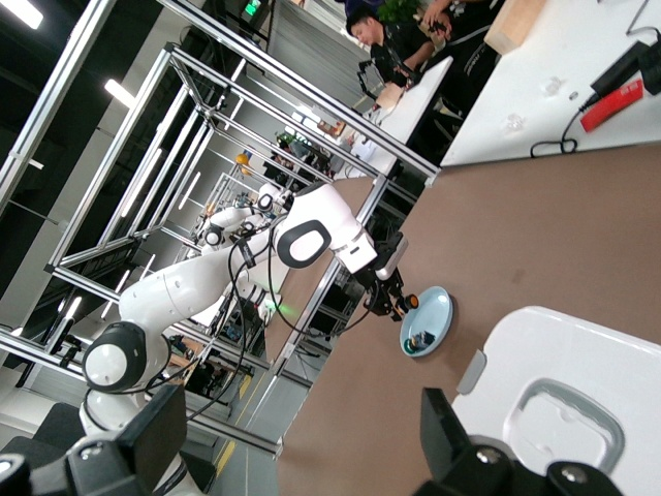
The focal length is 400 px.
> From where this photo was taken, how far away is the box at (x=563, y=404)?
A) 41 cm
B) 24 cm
A
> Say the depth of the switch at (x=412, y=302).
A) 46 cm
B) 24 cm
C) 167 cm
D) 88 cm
D
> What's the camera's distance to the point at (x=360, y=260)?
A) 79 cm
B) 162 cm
A
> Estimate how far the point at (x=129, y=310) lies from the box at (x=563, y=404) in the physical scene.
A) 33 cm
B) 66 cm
B
